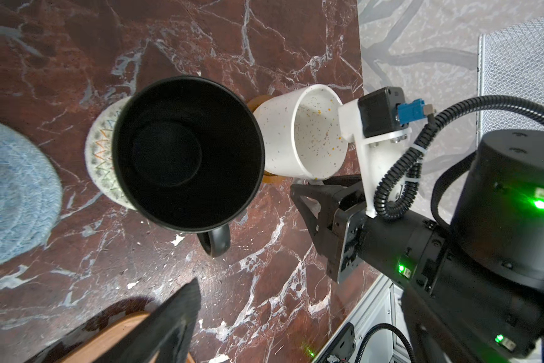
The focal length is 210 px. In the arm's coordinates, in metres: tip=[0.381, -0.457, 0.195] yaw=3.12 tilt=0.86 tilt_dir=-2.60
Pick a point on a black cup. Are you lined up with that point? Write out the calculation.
Black cup: at (189, 155)
Spot straight below the gripper: (215, 244)
Offset right in the image: about 0.008 m, ignoring height (the point only appears left of the landing spot because of the viewpoint)
Offset up in the image: about 0.063 m
Image right, in the arm's axes = (cos(yaw), sin(yaw)) = (cos(3.12), sin(3.12)) = (-1.000, 0.022)
Image up, in the arm's axes = (-sin(yaw), cos(yaw)) = (-0.022, -1.000)
Move = offset right * image right + offset up * image up = 0.008 * (-1.000, 0.022) + 0.063 * (-0.022, -1.000) = (-0.009, -0.063) m
Target = tip + move = (0.381, -0.457) + (-0.009, -0.063) = (0.372, -0.520) m
Length of the move = sqrt((-0.009)^2 + (-0.063)^2) = 0.064 m
Lined up (within 0.02 m)? 0.064 >= 0.02, so no
